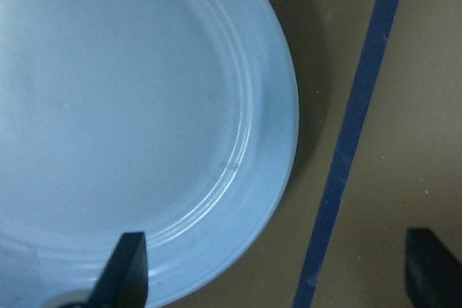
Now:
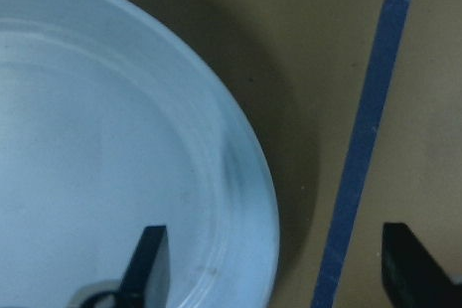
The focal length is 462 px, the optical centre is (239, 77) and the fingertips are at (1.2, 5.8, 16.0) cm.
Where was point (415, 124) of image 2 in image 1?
[421, 35]
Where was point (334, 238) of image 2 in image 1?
[343, 142]
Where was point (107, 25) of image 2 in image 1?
out of view
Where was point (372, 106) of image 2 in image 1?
[383, 17]
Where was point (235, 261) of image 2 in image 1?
[256, 155]
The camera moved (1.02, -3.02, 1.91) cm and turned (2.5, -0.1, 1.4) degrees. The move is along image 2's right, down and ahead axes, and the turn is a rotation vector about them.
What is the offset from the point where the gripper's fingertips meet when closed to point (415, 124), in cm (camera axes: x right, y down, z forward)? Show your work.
In image 1: (421, 35)
Lens distortion: small
Without the rotation = (421, 35) rotated by (-2.5, 0.1, -1.4) degrees = (421, 51)
Parallax in y = 51 - 124 = -73 px
Pixels from centre = 51 - 77 = -26 px
Depth = (focal length * move down - pixels from centre * move ahead) / parallax = (462 * (-3.02) - (-26) * 1.91) / (-73) = (-1395.24 - (-49.66)) / (-73) = -1345.58 / (-73) = 18.4 cm
Right of the camera = (x - centre x) * depth / focal length = (415 - 239) * 18.4 / 462 = 7.0 cm
Down from the camera = (y - centre y) * depth / focal length = (124 - 77) * 18.4 / 462 = 1.9 cm
Offset = (right, down, depth) - fingertips = (7.0, 1.9, 18.4) - (1.2, 5.8, 16.0) = (5.8, -3.9, 2.4) cm
Between the fingers? no
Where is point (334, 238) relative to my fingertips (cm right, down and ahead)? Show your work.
In image 1: (343, 142)
Lens distortion: small
Without the rotation = (343, 142) rotated by (-2.5, 0.1, -1.4) degrees = (346, 160)
Parallax in y = 160 - 238 = -78 px
Pixels from centre = 160 - 77 = 83 px
Depth = (focal length * move down - pixels from centre * move ahead) / parallax = (462 * (-3.02) - 83 * 1.91) / (-78) = (-1395.24 - 158.53) / (-78) = -1553.77 / (-78) = 19.9 cm
Right of the camera = (x - centre x) * depth / focal length = (334 - 239) * 19.9 / 462 = 4.1 cm
Down from the camera = (y - centre y) * depth / focal length = (238 - 77) * 19.9 / 462 = 6.9 cm
Offset = (right, down, depth) - fingertips = (4.1, 6.9, 19.9) - (1.2, 5.8, 16.0) = (2.9, 1.1, 3.9) cm
Between the fingers? no
